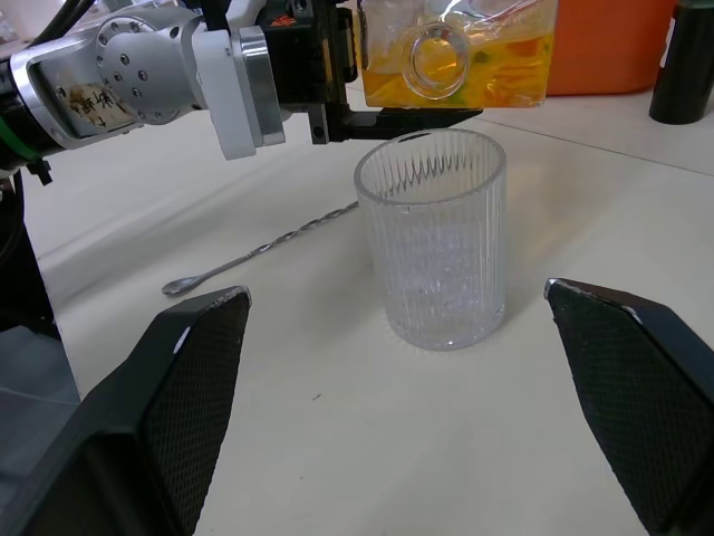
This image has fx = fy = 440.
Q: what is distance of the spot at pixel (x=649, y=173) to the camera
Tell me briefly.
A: 12 inches or so.
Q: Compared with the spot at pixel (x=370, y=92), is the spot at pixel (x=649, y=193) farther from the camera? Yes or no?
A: yes
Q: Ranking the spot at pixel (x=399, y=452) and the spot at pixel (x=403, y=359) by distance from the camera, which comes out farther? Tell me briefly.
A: Looks like the spot at pixel (x=403, y=359).
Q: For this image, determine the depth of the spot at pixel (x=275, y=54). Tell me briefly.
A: That's 8 inches.
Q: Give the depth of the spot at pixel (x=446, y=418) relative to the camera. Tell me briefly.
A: It's about 8 inches away.
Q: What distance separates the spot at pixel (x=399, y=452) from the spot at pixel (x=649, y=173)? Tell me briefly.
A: Looks like 10 inches.
